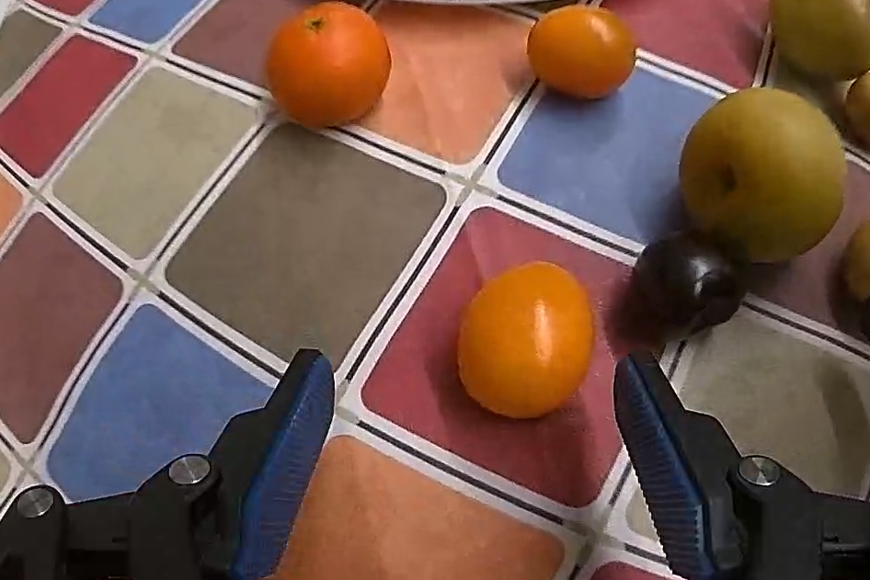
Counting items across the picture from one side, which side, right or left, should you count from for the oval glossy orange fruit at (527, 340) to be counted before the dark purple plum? left
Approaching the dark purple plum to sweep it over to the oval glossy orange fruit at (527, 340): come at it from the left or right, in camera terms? right
